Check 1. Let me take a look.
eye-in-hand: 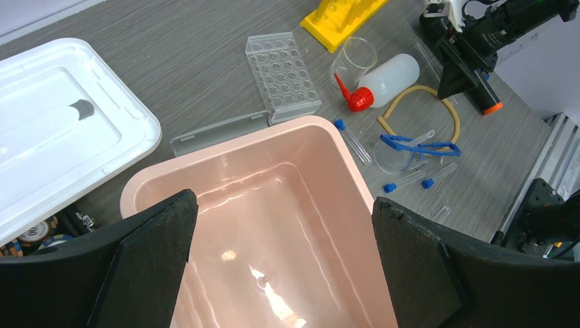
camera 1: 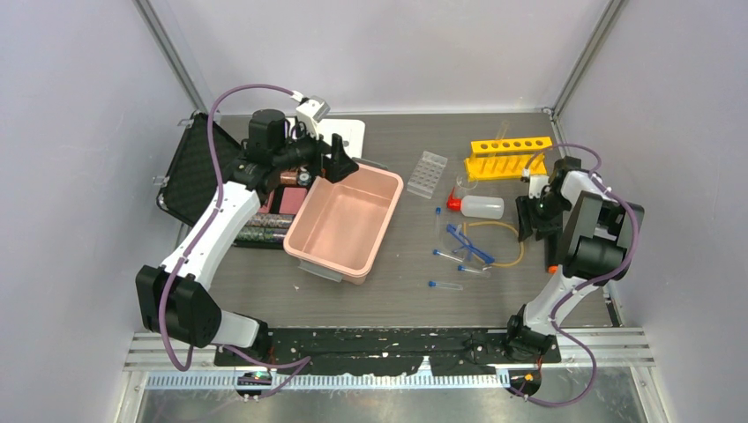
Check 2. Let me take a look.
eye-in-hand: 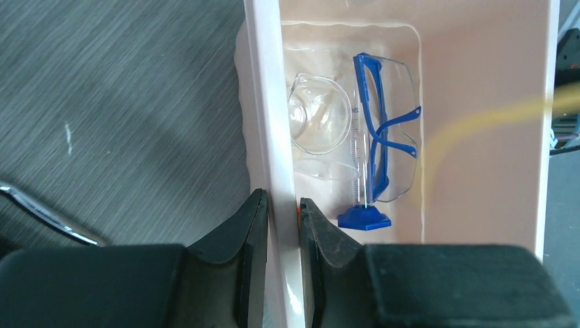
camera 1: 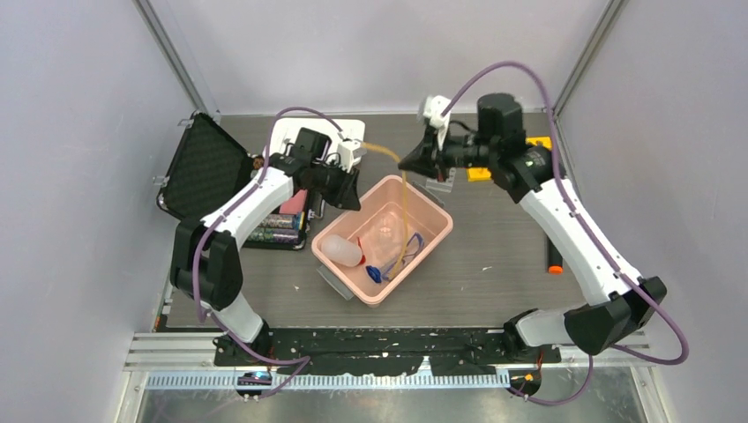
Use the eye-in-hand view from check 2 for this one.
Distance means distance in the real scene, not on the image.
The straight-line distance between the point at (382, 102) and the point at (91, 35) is 25.9 cm.
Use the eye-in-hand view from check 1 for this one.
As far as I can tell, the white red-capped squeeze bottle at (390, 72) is 48.2 cm from the camera.
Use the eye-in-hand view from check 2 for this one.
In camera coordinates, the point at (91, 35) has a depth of 21.8 cm.
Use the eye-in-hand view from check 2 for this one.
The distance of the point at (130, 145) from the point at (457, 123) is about 28.5 cm.
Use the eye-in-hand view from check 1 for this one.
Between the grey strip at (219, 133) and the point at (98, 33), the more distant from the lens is the point at (98, 33).
